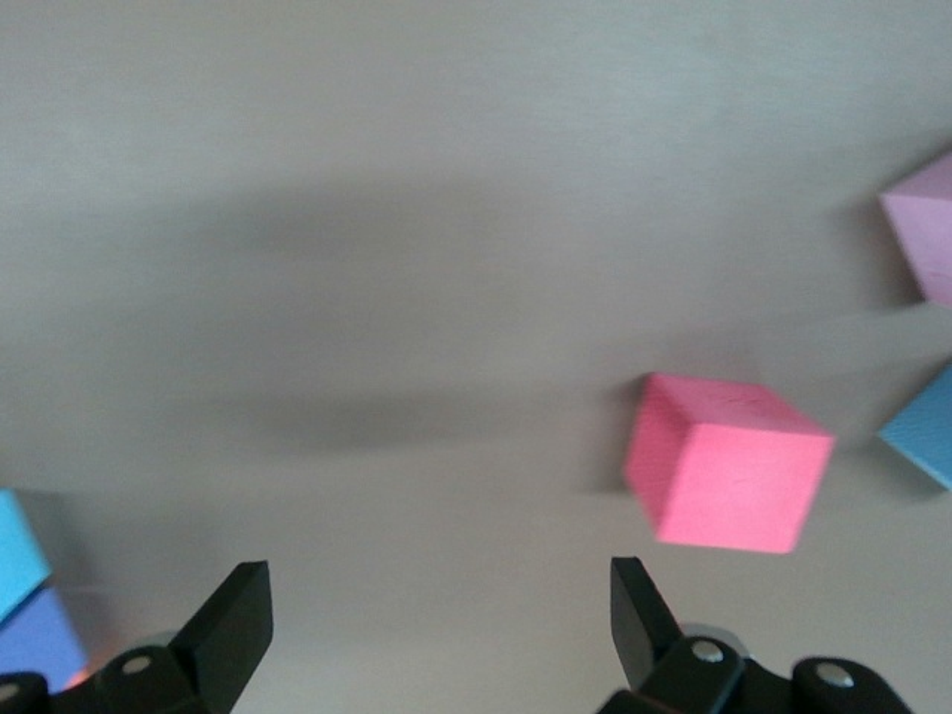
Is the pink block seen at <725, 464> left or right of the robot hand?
right
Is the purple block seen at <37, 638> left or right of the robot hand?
left
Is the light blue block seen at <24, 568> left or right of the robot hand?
left
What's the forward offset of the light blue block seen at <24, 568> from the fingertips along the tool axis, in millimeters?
155 millimeters
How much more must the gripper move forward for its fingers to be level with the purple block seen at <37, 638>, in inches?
6.2 inches
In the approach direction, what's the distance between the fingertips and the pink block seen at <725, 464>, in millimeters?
84 millimeters
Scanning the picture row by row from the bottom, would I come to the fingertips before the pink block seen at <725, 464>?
yes
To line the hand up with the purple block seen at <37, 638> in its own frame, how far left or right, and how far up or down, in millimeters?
left: 244 millimeters / down: 122 millimeters
